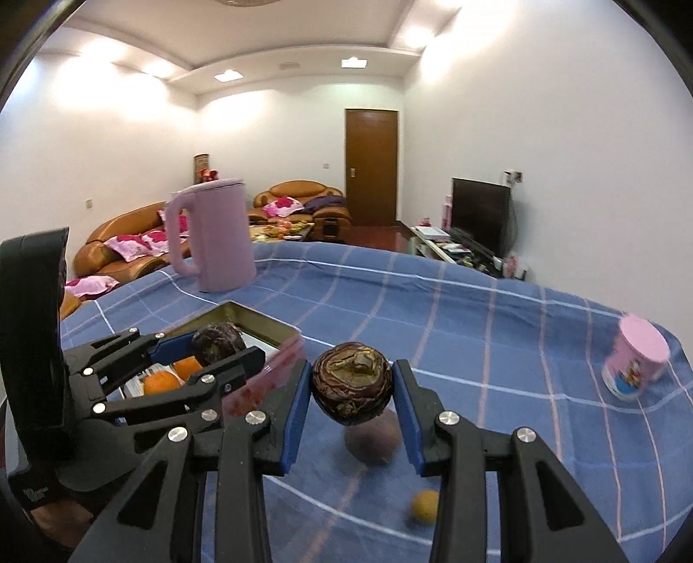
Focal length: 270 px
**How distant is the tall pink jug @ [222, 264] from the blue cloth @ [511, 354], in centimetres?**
Around 51.4 centimetres, point to point.

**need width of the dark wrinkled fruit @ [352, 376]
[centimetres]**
Looks like 3.5 centimetres.

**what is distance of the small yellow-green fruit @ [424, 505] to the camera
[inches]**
Close to 5.4 inches.

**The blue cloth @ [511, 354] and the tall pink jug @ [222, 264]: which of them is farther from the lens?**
The tall pink jug sits farther back.

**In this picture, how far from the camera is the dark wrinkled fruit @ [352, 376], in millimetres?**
Its depth is about 107 millimetres.

